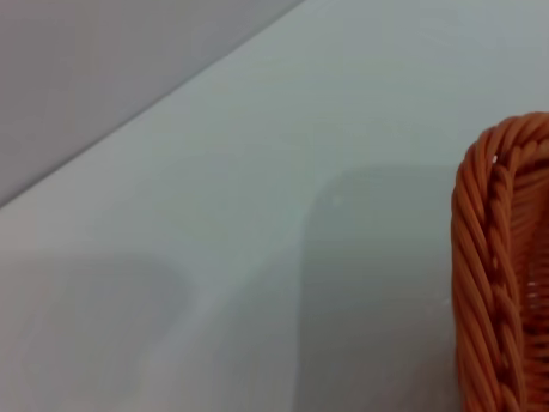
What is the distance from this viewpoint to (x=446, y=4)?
0.346 metres

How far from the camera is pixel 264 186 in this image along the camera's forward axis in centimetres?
29.4

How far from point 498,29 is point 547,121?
14.8 centimetres

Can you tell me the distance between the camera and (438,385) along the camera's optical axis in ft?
0.873

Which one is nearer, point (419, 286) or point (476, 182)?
point (476, 182)

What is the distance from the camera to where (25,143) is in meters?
0.259

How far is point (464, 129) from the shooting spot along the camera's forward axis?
0.317 metres

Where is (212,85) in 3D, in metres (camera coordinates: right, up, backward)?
(-0.027, 0.052, -0.312)

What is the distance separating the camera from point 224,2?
11.26 inches

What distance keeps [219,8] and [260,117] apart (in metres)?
0.048

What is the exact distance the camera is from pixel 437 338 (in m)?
0.274

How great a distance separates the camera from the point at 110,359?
0.258m

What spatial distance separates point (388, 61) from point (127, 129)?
12.0 cm

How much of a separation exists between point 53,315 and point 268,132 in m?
0.111

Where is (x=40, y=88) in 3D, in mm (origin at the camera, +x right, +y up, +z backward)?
(-76, 38, -240)

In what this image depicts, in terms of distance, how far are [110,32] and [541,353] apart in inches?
7.50

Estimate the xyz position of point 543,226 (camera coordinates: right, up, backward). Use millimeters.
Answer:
(91, -7, -245)

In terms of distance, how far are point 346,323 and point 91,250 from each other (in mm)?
99

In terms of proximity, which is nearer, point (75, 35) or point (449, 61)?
point (75, 35)

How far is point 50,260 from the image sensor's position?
27.1 cm

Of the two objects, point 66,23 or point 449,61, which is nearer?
point 66,23
